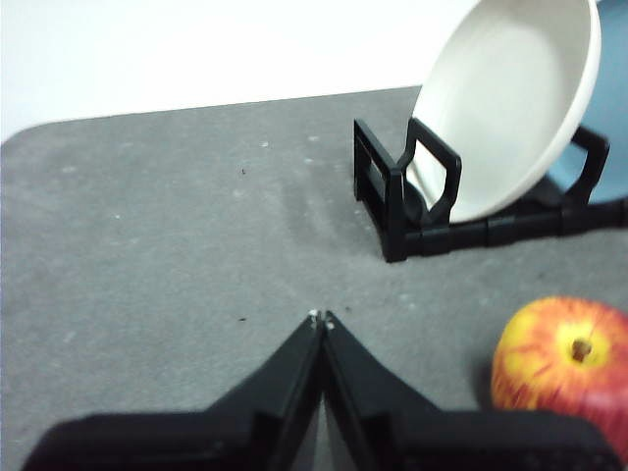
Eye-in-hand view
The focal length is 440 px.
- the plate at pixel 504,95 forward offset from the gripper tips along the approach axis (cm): 28
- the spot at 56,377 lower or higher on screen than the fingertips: lower
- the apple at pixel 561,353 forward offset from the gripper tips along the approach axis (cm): 4
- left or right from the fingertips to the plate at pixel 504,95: right
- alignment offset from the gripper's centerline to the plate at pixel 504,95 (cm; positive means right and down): (15, -5)
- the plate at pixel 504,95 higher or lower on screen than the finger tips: higher
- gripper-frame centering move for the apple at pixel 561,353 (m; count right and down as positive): (0.10, 0.04)
